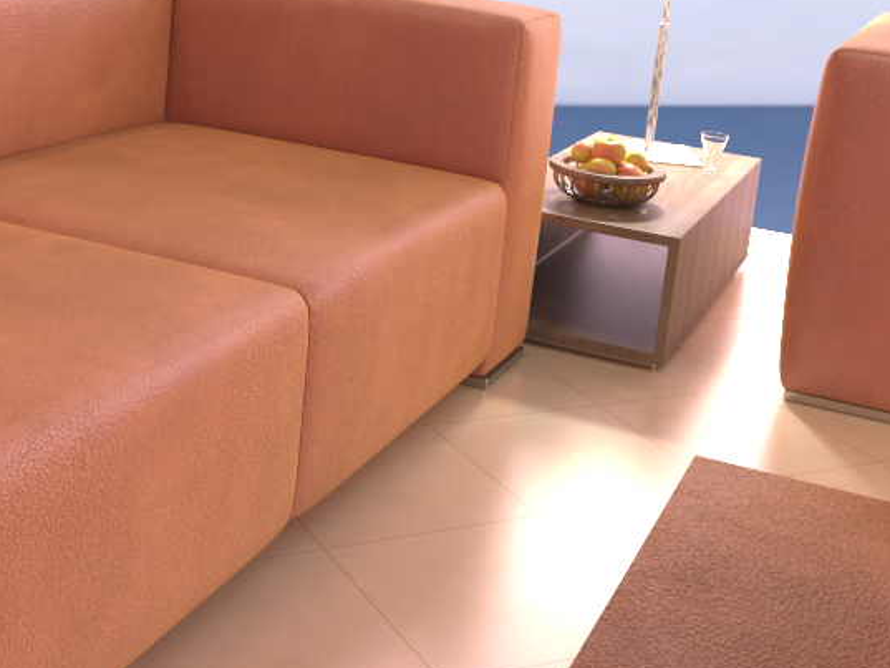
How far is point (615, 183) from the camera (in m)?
2.915
